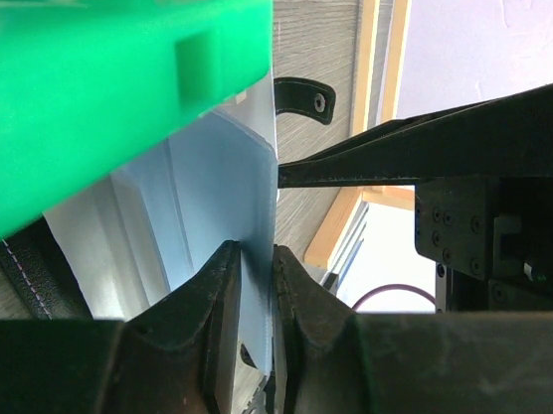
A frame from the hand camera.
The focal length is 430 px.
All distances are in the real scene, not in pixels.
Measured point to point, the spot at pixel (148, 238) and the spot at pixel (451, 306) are 12 centimeters apart.
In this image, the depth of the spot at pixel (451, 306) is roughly 18 centimeters.
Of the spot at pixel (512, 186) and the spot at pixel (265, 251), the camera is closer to the spot at pixel (265, 251).
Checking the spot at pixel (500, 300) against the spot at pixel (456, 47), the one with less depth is the spot at pixel (500, 300).
